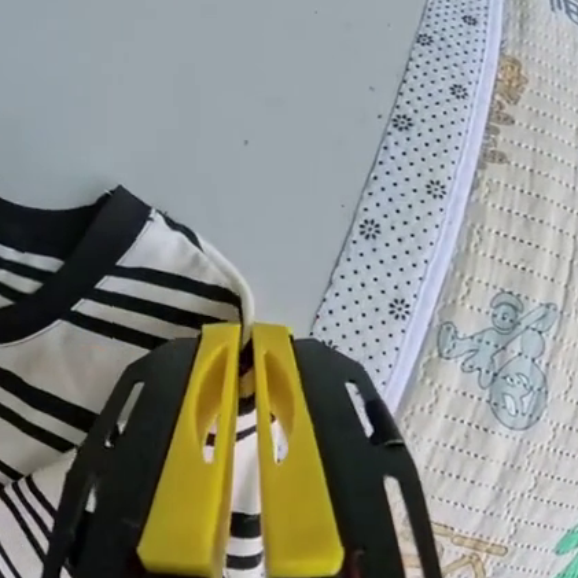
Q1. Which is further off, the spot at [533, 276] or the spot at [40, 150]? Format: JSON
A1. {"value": "spot at [40, 150]"}

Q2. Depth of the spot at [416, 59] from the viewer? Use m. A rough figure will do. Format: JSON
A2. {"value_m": 0.21}

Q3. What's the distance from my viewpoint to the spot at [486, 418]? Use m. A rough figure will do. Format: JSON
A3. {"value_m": 0.18}

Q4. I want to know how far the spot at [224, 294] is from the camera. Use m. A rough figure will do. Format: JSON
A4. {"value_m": 0.19}

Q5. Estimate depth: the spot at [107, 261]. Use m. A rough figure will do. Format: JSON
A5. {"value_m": 0.20}

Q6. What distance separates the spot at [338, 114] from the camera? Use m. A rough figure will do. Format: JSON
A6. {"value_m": 0.21}

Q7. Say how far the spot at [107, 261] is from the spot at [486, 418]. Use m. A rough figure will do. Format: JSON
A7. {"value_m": 0.22}

